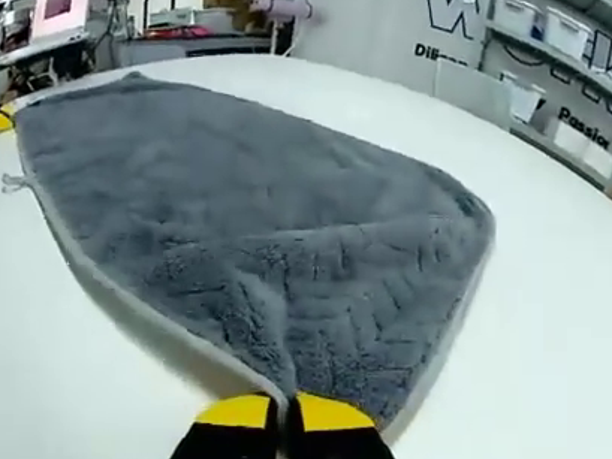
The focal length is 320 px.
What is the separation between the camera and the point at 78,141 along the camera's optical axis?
0.284 metres

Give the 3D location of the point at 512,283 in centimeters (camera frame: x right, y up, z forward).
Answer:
(16.3, -4.0, 20.7)

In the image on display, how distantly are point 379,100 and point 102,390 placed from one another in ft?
2.209

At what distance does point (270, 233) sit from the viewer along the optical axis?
0.633 ft

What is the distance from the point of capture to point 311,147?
1.065 feet

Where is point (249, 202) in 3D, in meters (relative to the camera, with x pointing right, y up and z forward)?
(-0.042, 0.020, 0.229)

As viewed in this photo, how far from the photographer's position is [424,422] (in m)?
0.118

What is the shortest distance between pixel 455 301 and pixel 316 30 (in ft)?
9.657

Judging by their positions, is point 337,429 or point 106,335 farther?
point 106,335

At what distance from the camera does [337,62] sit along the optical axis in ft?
8.245

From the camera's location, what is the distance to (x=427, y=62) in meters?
2.130

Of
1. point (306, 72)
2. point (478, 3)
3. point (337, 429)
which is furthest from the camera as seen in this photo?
point (478, 3)

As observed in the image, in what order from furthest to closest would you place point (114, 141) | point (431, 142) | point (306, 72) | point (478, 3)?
point (478, 3) → point (306, 72) → point (431, 142) → point (114, 141)

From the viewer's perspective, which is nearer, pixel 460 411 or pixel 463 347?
pixel 460 411

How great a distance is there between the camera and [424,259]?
7.93 inches

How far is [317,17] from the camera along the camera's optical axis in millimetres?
2389

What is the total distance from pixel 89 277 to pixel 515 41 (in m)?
2.617

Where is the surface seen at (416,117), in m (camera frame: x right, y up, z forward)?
(0.220, 0.221, 0.566)

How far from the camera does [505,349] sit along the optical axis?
156 millimetres

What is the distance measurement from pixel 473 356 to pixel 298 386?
0.105 m

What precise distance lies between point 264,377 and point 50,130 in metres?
0.431

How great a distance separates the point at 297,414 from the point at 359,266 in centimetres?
10.2

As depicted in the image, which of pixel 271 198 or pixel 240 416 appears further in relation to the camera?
pixel 271 198
